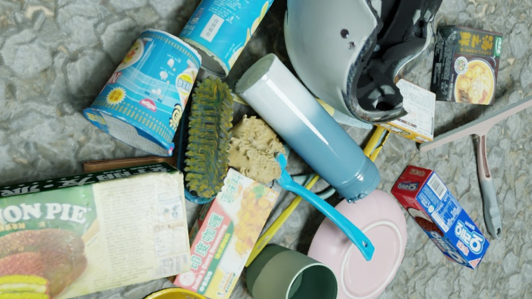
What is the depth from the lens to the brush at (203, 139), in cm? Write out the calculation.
Edges: (212, 75), (198, 203)
Actual span across the view ≈ 14.6 cm
Span in the image = √((212 − 198)² + (203 − 75)²) = 129 px
Focal length ≈ 630 px
Depth = focal length × actual span ÷ span in the image = 630 × 14.6 ÷ 129 = 71.3 cm
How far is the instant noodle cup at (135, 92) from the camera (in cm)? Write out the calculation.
Edges: (175, 36), (122, 142)
Actual span across the view ≈ 12.5 cm
Span in the image = √((175 − 122)² + (142 − 36)²) = 119 px
Depth = focal length × actual span ÷ span in the image = 630 × 12.5 ÷ 119 = 66.2 cm
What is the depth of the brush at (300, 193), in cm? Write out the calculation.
Edges: (248, 124), (248, 266)
Actual span across the view ≈ 17.6 cm
Span in the image = 266 − 124 = 142 px
Depth = focal length × actual span ÷ span in the image = 630 × 17.6 ÷ 142 = 78.1 cm
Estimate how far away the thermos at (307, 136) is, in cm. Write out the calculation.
Edges: (249, 68), (372, 191)
Actual span across the view ≈ 21.6 cm
Span in the image = √((372 − 249)² + (191 − 68)²) = 174 px
Depth = focal length × actual span ÷ span in the image = 630 × 21.6 ÷ 174 = 78.2 cm
